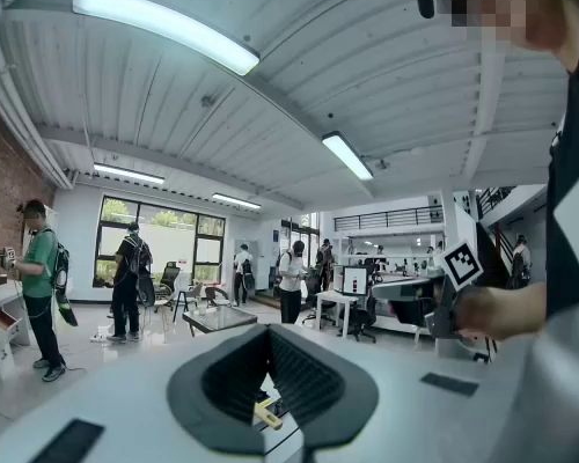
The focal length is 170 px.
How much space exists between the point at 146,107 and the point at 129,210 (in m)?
3.044

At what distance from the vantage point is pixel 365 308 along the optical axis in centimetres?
273.5

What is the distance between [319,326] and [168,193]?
446.8cm

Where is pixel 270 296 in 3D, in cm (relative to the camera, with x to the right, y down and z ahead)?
(-49.7, 179.2, 455.8)

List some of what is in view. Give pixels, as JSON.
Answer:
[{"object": "wooden handle", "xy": [268, 414]}]

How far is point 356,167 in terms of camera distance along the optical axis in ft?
7.300

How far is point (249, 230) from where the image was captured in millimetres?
5407

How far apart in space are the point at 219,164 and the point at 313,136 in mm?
1759

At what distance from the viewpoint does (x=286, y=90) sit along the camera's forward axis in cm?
146.2

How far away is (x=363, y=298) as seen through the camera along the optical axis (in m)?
2.775

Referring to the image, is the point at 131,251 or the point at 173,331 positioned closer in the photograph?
the point at 131,251

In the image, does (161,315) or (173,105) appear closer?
(173,105)

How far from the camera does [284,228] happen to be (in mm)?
5881

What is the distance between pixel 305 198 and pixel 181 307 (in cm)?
394.0

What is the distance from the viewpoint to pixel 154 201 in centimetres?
364.1

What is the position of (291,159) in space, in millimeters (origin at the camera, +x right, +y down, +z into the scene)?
(44, -1148, 2685)

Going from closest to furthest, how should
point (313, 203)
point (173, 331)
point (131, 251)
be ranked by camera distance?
point (131, 251) < point (173, 331) < point (313, 203)

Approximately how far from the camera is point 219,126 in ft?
6.187
